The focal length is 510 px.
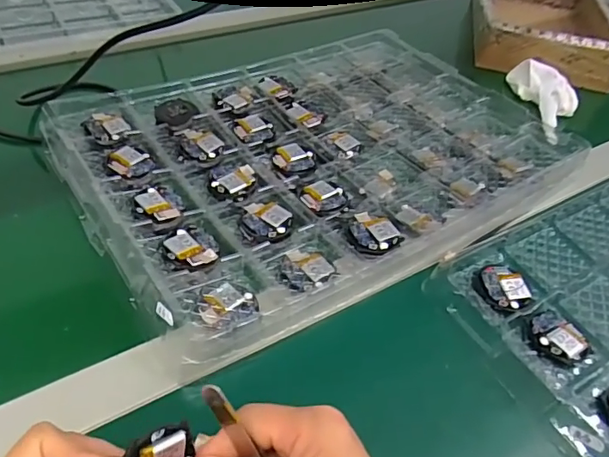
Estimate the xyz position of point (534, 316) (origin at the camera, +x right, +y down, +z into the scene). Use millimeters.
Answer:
(171, 66, 393)

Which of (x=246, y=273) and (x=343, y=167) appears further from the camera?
(x=343, y=167)

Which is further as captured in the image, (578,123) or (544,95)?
(578,123)

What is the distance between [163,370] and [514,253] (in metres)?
0.300

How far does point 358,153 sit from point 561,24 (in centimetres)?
55.2

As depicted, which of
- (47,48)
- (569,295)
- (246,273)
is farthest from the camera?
(47,48)

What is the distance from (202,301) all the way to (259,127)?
216 millimetres

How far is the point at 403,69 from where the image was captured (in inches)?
24.97

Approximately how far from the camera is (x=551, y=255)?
45.3 cm

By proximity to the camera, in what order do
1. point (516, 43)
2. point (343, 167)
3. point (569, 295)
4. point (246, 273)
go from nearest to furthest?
point (246, 273) → point (569, 295) → point (343, 167) → point (516, 43)

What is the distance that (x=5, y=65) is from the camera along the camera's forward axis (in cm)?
55.7

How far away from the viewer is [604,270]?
0.448 m

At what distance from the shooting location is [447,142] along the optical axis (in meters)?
0.548

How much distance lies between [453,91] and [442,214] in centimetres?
20.8

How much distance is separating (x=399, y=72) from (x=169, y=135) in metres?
0.304

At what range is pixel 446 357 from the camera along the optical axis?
37.1 centimetres

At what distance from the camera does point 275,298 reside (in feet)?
1.227

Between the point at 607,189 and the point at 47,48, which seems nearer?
the point at 607,189

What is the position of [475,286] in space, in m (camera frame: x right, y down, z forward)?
(0.133, 0.045, 0.409)

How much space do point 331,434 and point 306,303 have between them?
0.448 ft

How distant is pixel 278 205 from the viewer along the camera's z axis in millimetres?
433

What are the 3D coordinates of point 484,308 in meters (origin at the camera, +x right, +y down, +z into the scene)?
(0.135, 0.061, 0.396)

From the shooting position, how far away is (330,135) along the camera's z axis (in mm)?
515
